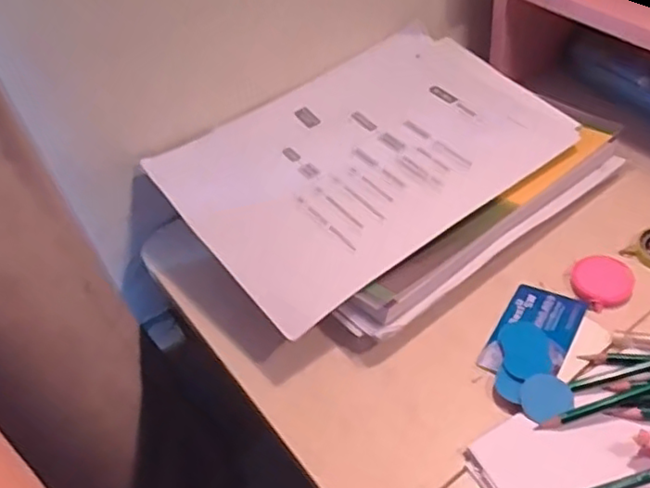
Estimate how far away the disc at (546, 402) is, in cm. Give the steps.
Edges: (519, 399), (574, 399)
True size ~ 3.5 cm
Apparent size = 574 - 519 = 55 px
Focal length ~ 640 px
Depth = focal length * true size / apparent size = 640 * 3.5 / 55 = 40.7 cm
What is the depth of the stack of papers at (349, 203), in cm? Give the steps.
Edges: (232, 279), (495, 69)
True size ~ 28.6 cm
Apparent size = sqrt((495 - 232)**2 + (279 - 69)**2) = 337 px
Depth = focal length * true size / apparent size = 640 * 28.6 / 337 = 54.3 cm
